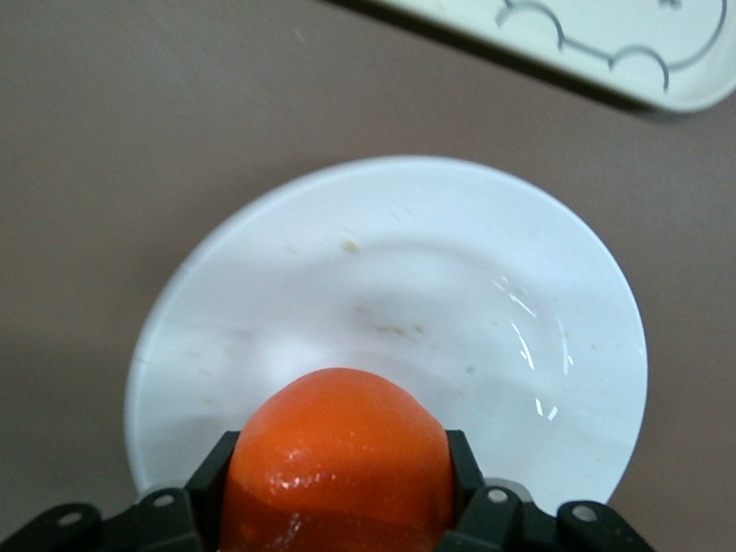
Query: How far would I have to move to get from the point at <189, 29> to the plate located at <460, 289> in a straight line, in cm? Answer in JSON.
Result: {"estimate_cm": 15.1}
Query: How far does the camera sit from the plate located at <460, 289>, in cm? Answer in JSON.
Result: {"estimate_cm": 19.5}
Query: I'm trying to tell which is farther from the camera, the point at <473, 470> or the point at <473, 75>. Answer in JSON.
Result: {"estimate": "point at <473, 75>"}
Query: What's the camera depth reading for the point at <426, 523>, in cm? Answer in JSON.
Result: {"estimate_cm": 11.6}
Query: Quick one: depth of the point at <189, 29>, in cm? Answer in JSON.
Result: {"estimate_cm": 17.1}
Query: Please tell me the depth of the point at <618, 71> as seen from the camera. I need it in cm. Answer in JSON.
Result: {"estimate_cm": 19.6}
